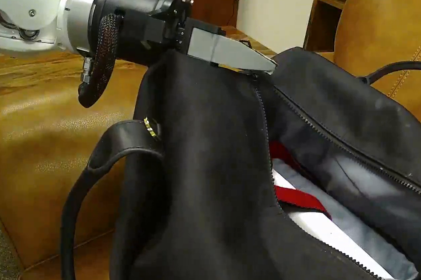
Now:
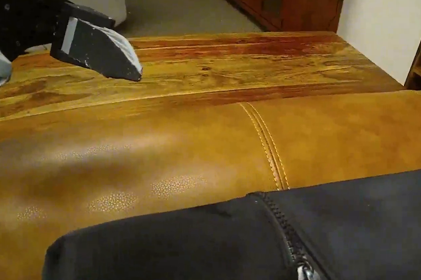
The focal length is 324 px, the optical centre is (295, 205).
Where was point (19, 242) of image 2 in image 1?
[57, 133]
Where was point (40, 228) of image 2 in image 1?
[69, 125]
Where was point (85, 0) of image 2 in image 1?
out of view
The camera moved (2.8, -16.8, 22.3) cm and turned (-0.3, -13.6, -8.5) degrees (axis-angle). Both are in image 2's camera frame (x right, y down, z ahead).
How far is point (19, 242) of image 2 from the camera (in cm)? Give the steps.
Match in image 1: (57, 133)
Lens distortion: too large to triangulate
Depth ≈ 23.7 cm
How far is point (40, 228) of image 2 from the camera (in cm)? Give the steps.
Match in image 1: (69, 125)
Lens distortion: too large to triangulate
Depth ≈ 24.7 cm
